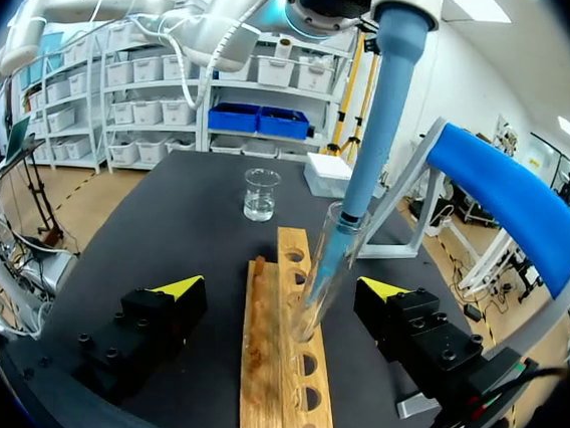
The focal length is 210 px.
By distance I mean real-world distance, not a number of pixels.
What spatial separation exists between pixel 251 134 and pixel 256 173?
1.407 metres

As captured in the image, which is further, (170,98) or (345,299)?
(170,98)

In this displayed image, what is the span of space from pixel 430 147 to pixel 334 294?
0.258 metres

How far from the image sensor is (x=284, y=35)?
1.250m

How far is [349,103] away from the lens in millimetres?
1977

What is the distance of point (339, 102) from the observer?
5.182 ft

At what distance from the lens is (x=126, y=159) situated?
1.671 metres

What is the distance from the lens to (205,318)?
0.228 metres

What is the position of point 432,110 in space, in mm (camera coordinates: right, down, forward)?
(1935, -1331, 2025)

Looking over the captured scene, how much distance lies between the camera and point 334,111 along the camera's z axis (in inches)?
78.48

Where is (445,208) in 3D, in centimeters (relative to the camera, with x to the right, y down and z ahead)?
(114.8, -2.7, 120.1)

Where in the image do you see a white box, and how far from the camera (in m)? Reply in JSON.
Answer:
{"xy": [331, 177], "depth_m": 0.488}

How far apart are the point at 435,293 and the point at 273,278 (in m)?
0.305

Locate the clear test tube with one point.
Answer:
(318,291)

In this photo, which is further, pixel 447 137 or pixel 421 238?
pixel 421 238

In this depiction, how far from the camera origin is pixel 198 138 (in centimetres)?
167.0

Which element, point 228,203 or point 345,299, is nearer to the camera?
point 345,299

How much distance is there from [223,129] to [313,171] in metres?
1.370

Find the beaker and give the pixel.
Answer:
(261,193)

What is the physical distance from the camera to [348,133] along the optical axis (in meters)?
2.168
